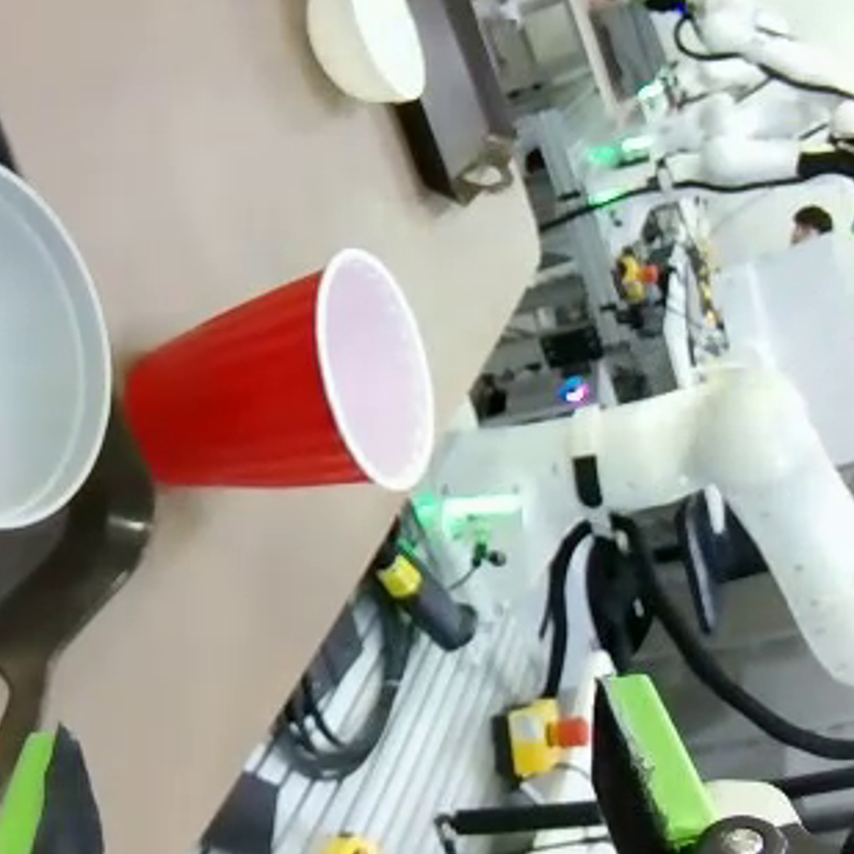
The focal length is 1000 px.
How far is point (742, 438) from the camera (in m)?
0.87
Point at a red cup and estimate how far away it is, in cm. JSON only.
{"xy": [297, 385], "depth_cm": 35.9}
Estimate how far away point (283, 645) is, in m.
0.48
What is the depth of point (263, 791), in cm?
65.7
